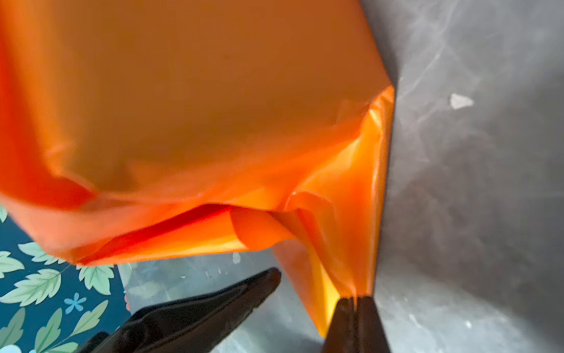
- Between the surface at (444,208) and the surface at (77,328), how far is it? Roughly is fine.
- Roughly 29 in
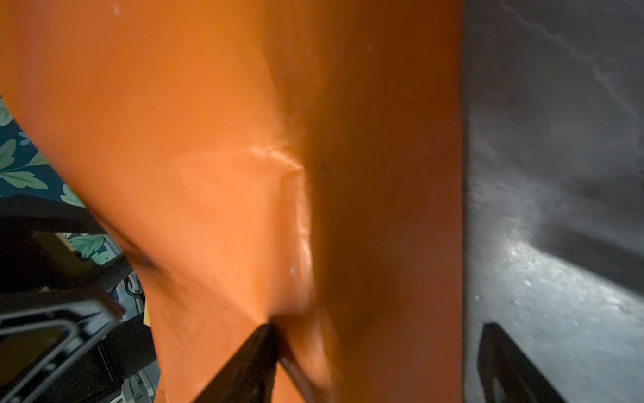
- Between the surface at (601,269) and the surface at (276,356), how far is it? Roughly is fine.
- Roughly 4 in
